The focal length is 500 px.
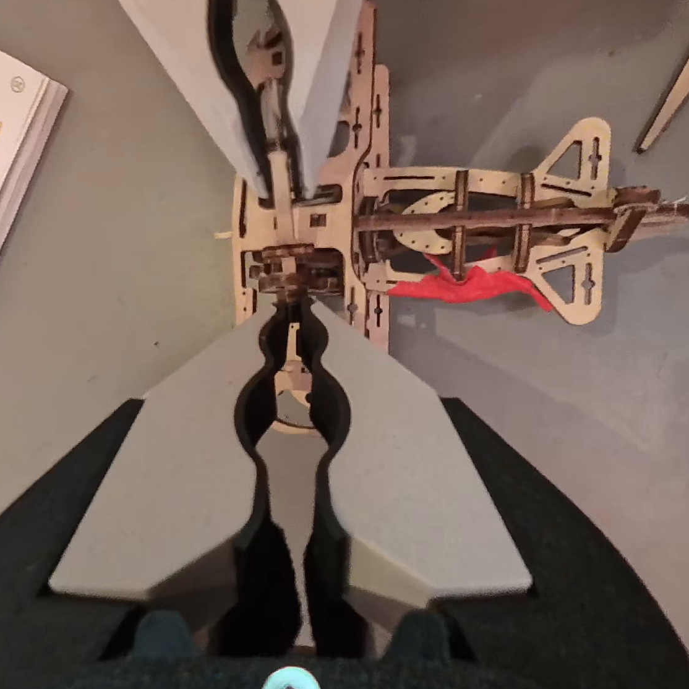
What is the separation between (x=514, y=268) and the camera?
15.1 cm

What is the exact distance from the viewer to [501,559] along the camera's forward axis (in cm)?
6.9

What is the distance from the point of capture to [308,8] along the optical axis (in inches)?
4.42

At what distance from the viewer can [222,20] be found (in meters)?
0.118

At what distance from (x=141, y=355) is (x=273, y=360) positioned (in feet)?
0.391

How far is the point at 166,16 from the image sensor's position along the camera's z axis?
0.372 feet

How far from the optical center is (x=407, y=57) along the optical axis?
0.622ft

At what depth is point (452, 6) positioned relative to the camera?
187 mm

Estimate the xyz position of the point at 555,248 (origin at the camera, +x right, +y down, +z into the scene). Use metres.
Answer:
(0.060, -0.028, 0.151)

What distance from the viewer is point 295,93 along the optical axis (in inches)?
4.76

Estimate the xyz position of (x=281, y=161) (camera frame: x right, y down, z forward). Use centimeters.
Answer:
(-1.8, -4.9, 13.4)

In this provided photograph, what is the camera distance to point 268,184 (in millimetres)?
141

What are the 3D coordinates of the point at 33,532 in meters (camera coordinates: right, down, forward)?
(-0.044, 0.027, 0.066)
